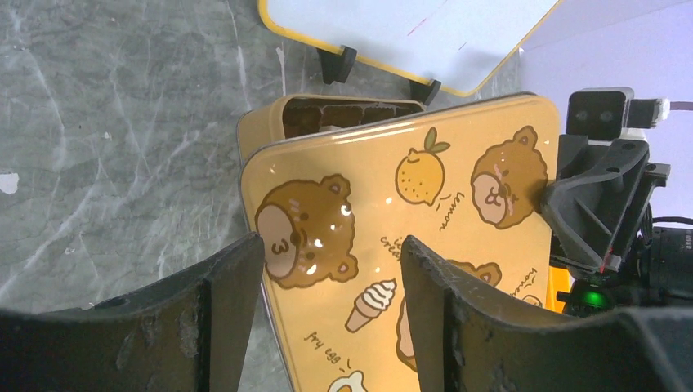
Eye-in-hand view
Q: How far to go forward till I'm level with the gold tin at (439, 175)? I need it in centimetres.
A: Around 5.1 centimetres to go.
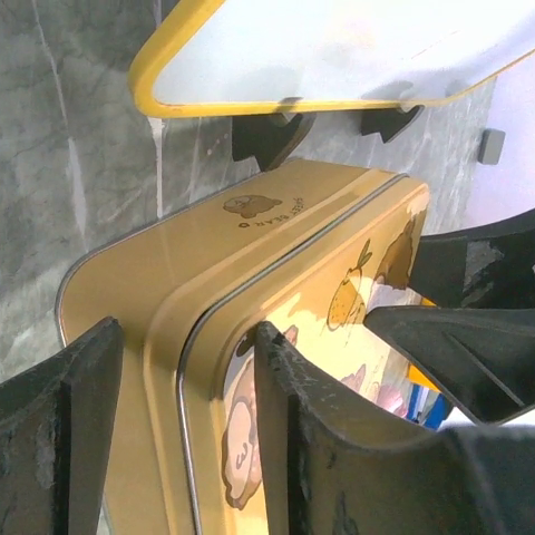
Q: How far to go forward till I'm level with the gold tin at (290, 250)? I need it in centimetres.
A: Around 3.7 centimetres to go.
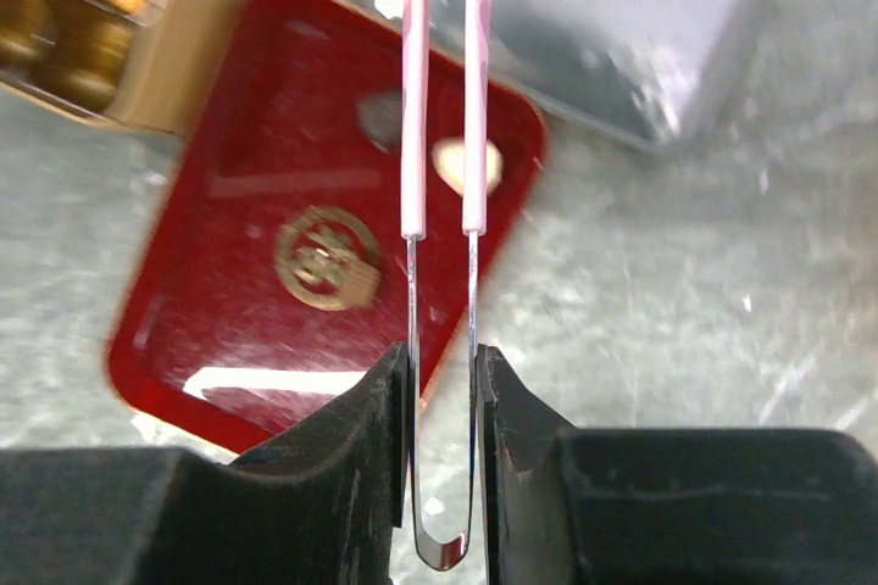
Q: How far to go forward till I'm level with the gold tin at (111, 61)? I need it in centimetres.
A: Around 16.2 centimetres to go.
